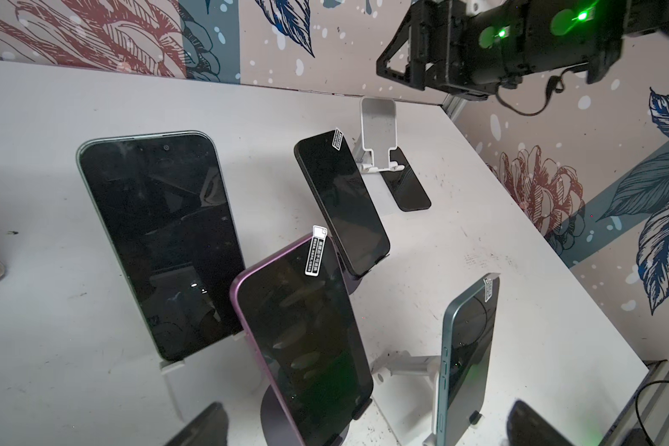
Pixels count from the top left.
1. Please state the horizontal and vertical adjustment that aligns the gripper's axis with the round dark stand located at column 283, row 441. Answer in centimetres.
Left by 7.2 centimetres, down by 17.3 centimetres.
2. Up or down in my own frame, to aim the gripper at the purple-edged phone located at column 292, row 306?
Down.
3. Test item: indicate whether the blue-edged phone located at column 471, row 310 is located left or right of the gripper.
Right.
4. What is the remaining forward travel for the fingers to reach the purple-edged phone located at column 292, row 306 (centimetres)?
About 8.3 centimetres.
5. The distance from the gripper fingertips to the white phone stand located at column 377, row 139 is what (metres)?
About 0.384 metres.
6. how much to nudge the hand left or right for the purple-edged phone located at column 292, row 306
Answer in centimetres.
Left by 4.3 centimetres.
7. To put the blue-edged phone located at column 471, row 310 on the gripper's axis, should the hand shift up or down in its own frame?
Down.
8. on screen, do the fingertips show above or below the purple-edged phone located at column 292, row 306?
Below.
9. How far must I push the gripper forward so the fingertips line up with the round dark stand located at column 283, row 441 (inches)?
About 3.9 inches.
